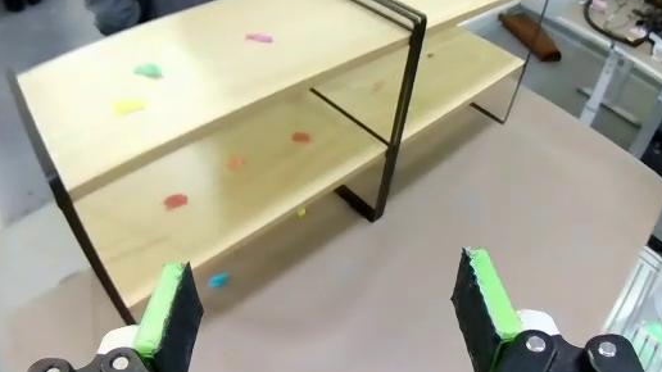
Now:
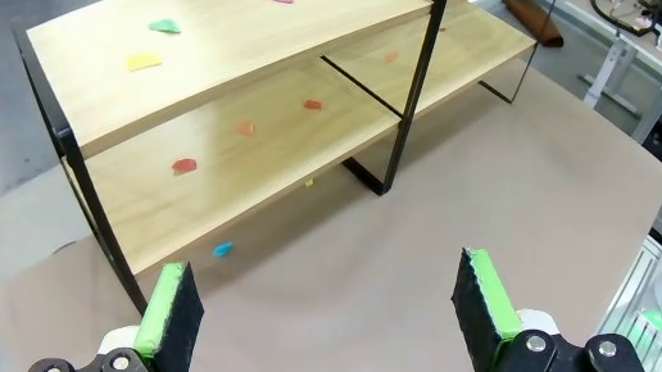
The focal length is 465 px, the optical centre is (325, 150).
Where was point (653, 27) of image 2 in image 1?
[648, 37]
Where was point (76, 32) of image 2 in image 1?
[66, 76]
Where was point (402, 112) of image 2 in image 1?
[388, 140]
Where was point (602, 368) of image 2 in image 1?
on the gripper
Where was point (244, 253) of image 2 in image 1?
[239, 283]
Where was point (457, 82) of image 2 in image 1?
[446, 106]
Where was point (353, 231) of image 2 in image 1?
[346, 258]
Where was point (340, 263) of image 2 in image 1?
[334, 290]
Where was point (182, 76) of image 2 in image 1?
[166, 118]
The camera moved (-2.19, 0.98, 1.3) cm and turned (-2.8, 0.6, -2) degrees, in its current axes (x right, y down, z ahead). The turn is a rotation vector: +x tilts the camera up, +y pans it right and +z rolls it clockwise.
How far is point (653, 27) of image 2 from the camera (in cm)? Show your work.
In image 1: (648, 37)
Lens distortion: too large to triangulate
Estimated depth ≈ 159.1 cm
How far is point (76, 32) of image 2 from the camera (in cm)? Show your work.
In image 1: (66, 76)
Lens distortion: too large to triangulate
Estimated depth ≈ 39.3 cm
